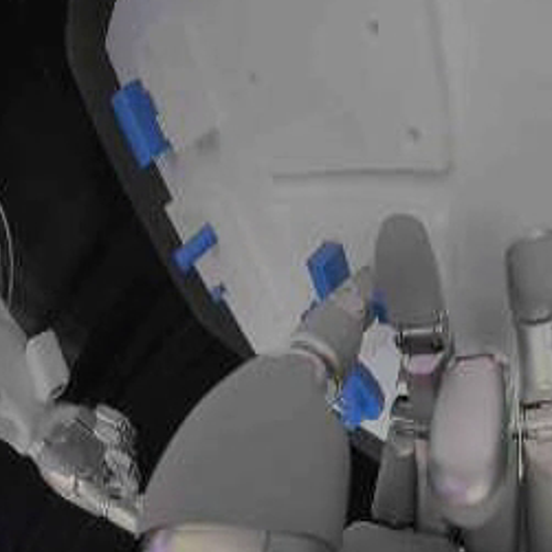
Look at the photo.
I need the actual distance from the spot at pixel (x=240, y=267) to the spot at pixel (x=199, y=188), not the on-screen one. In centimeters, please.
Roughly 6.6 cm in a straight line.

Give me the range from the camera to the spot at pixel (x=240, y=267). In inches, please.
The spot at pixel (x=240, y=267) sits about 10.6 in away.

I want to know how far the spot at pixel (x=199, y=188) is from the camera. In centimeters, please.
Roughly 26.0 cm.

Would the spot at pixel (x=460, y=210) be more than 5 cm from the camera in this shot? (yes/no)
yes

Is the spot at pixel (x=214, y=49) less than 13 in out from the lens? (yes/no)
yes

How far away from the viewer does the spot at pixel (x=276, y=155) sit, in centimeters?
Depth: 14.7 cm.

